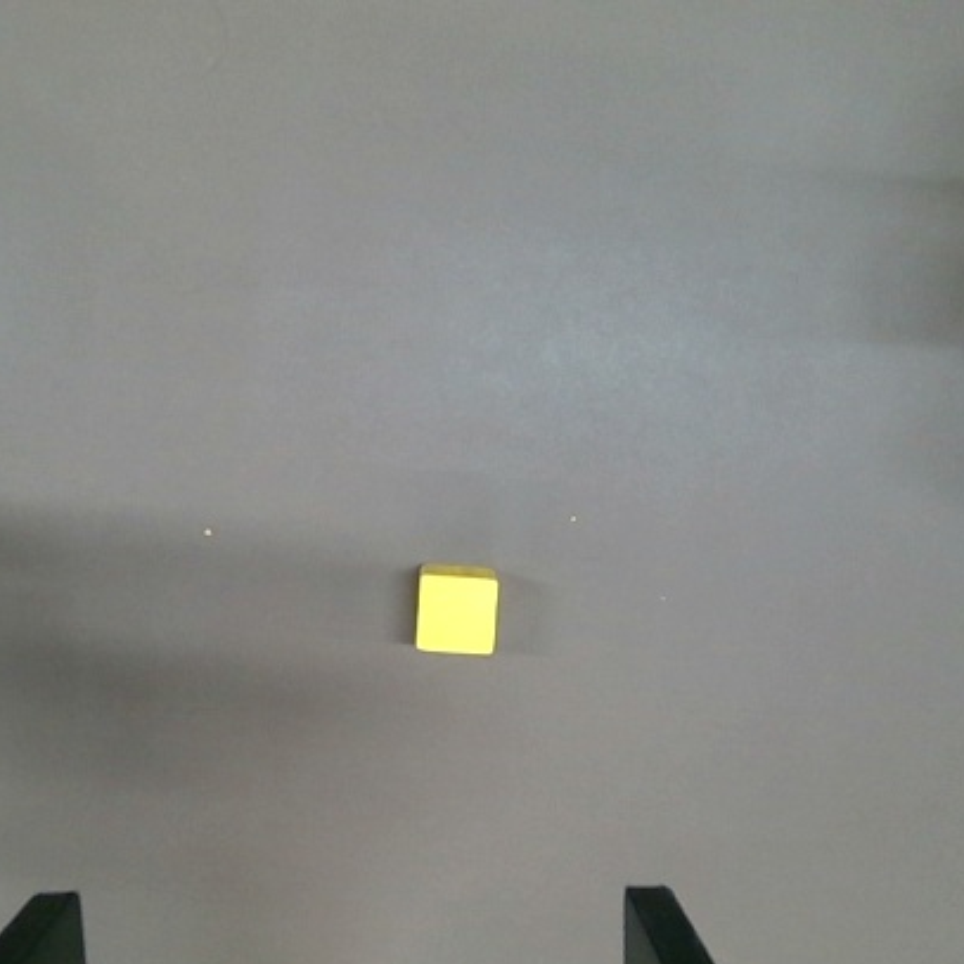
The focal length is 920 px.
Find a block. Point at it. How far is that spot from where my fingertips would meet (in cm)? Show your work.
Where the fingertips would meet: pixel (355, 905), depth ≈ 16.4 cm
Block: pixel (458, 609), depth ≈ 57.6 cm
Forward = object depth − fingertip depth = 57.6 − 16.4 = 41.2 cm
Right of the fingertips ≈ 3.7 cm
Down from the fingertips ≈ -3.6 cm
Straight-line distance = √(forward² + right² + down²) = √(41.2² + 3.7² + (-3.6)²) = 41.5 cm
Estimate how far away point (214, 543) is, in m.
0.63
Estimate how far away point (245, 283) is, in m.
0.60
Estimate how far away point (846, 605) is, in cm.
61.9
